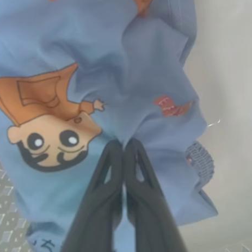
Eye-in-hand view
Estimate depth: the clothes seen at column 77, row 71. Report lengths in mm. Roughly is fine.
114mm

distance from camera to pixel column 92, row 31, in mm? Roughly is fine.
111mm

Give me the range from the camera to pixel column 203, row 234. Report lengths in mm. Roughly is fine.
217mm

Depth estimate for pixel column 79, row 73, please. Report lengths in mm. Roughly is fine.
114mm

I want to know how far pixel column 150, row 49 is from the camera. Report lengths in mm. Roughly is fine.
121mm

Guess how far pixel column 59, row 168 is from the lens. Report lengths in mm. Roughly is fine.
114mm

